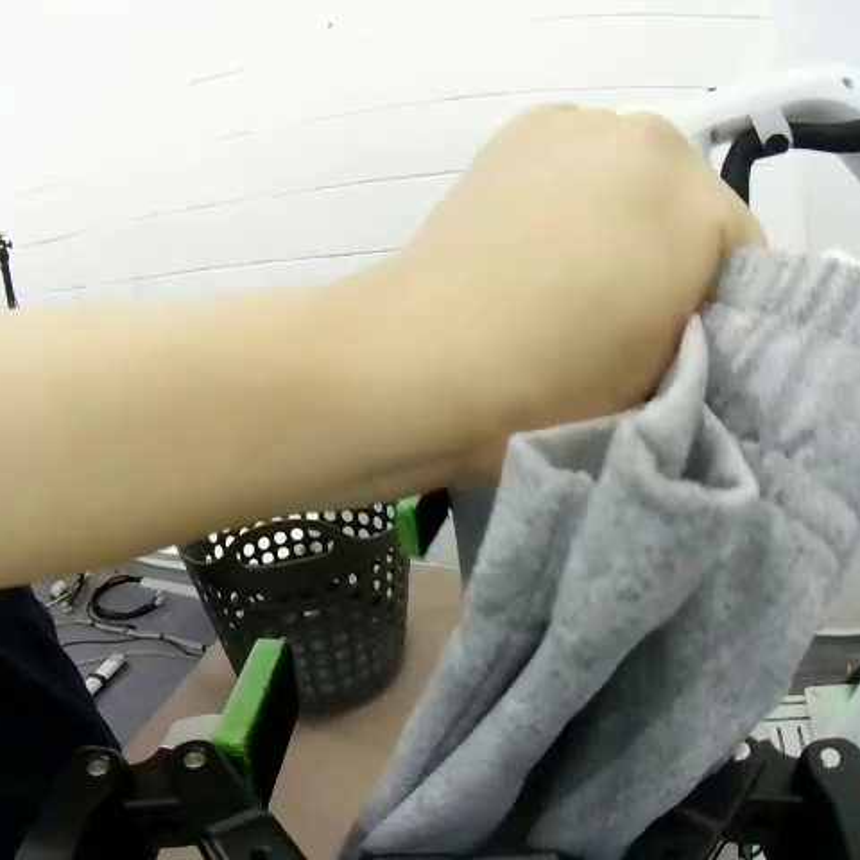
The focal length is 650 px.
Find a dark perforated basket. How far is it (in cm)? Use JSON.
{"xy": [319, 581], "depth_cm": 55.5}
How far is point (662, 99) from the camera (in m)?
1.369
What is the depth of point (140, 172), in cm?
189.4
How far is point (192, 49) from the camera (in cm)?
168.9
